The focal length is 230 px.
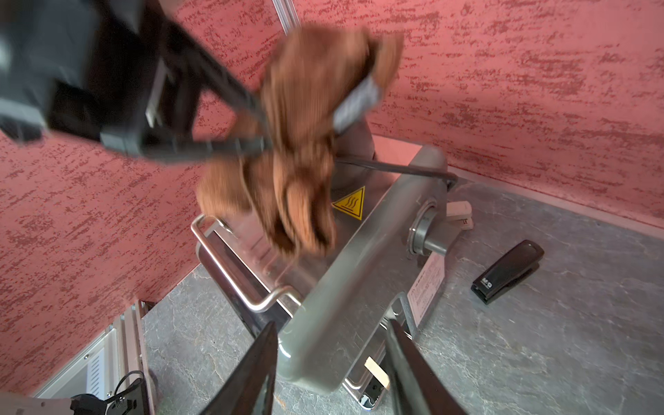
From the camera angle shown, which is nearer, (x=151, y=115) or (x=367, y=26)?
(x=151, y=115)

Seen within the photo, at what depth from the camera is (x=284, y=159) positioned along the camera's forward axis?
139 millimetres

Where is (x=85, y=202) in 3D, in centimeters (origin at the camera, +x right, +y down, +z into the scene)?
(-49.9, -0.2, 47.8)

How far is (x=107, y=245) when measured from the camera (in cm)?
53.0

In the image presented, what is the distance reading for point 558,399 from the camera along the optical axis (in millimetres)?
268

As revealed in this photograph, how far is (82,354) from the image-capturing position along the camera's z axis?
56.3 cm

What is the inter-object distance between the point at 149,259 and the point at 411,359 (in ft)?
2.359

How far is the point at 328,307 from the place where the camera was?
0.148m

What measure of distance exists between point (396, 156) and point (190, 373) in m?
0.524

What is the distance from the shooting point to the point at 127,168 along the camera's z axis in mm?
503

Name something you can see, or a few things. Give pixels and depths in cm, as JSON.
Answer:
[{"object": "cloth", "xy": [301, 161], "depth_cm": 14.1}, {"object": "yellow warning sticker", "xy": [349, 202], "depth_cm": 19.1}, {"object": "black stapler", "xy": [508, 271], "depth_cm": 33.1}]

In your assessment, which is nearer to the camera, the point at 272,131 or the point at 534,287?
the point at 272,131

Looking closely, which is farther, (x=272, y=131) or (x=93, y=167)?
(x=93, y=167)

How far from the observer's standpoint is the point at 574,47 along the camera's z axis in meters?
0.284

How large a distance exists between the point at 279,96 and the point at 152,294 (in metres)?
0.735

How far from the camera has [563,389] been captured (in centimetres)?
27.1

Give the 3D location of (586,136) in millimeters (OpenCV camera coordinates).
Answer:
(374, -89, 335)

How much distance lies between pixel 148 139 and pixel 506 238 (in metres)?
0.490
